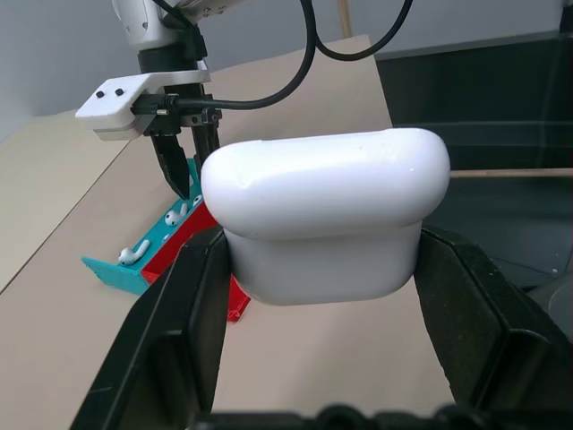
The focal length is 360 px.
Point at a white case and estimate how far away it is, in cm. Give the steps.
Position in the image: (320, 215)
Edge pixels: (224, 227), (433, 209)
Size in pixels = √((433 − 224)² + (227 − 209)²) = 210 px
Real size ≈ 4.4 cm
Depth = focal length × real size ÷ size in pixels = 360 × 4.4 ÷ 210 = 7.5 cm
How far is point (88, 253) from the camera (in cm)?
33.7
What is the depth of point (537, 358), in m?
0.058
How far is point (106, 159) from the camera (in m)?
0.502
